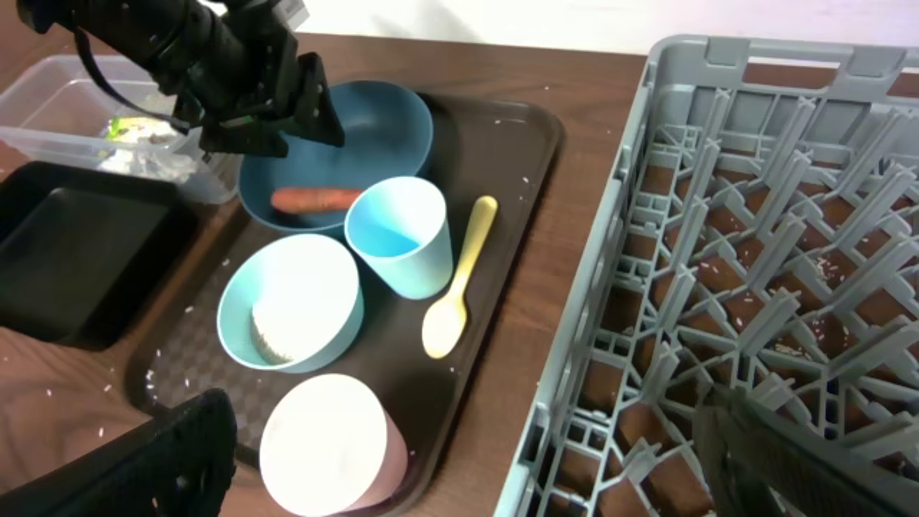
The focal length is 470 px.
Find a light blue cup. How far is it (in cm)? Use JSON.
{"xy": [397, 231], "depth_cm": 39.0}
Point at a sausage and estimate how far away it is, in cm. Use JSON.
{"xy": [295, 200], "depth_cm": 45.3}
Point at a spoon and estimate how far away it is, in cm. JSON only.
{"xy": [445, 318], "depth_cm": 37.9}
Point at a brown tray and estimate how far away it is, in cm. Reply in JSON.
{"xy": [496, 137], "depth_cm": 48.9}
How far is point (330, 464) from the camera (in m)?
0.27
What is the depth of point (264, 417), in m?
0.37
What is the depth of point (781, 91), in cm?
37.0
